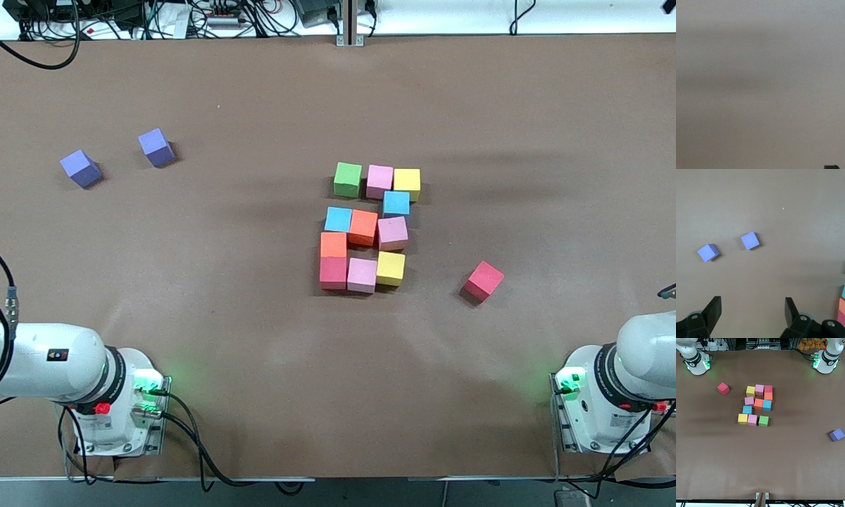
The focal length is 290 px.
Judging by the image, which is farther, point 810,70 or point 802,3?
point 810,70

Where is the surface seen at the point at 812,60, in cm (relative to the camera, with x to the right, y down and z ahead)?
(11.0, -5.2, 59.3)

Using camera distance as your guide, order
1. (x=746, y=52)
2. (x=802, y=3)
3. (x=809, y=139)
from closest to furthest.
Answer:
(x=802, y=3) < (x=746, y=52) < (x=809, y=139)

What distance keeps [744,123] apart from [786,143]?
4.17 inches

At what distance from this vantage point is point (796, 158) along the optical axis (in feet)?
2.173

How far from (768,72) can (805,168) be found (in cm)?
24.3

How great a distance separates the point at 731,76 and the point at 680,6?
0.181 metres

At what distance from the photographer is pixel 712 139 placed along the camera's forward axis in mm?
666

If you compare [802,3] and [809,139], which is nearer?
[802,3]

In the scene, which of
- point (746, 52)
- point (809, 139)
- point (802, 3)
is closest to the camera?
point (802, 3)

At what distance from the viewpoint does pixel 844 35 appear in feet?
1.879

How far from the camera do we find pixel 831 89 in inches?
23.93

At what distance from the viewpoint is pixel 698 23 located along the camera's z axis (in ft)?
1.934

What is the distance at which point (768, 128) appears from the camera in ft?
2.120

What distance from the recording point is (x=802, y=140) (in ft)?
2.126

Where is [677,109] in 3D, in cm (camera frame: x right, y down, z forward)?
(-19.0, 5.7, 65.1)

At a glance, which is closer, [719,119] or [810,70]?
[810,70]

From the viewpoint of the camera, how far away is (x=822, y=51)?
1.920ft

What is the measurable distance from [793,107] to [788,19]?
191mm

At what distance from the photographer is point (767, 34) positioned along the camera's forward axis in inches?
23.02

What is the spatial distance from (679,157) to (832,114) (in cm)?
37.2

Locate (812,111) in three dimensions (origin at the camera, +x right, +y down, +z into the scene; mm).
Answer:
(113, 58, 626)

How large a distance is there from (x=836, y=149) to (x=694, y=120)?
1.080 feet
